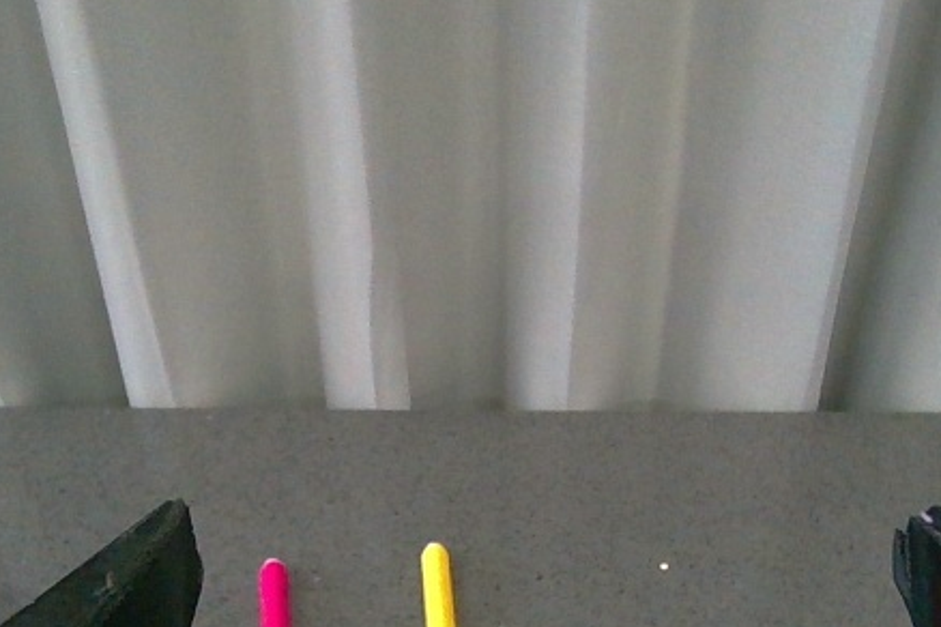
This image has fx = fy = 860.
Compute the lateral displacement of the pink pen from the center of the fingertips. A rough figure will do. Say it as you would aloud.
left one hundred twelve millimetres

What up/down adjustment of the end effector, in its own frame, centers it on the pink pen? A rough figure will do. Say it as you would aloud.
down two hundred ninety millimetres

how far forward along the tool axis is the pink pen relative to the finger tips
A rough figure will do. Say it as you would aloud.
two hundred fifty-three millimetres

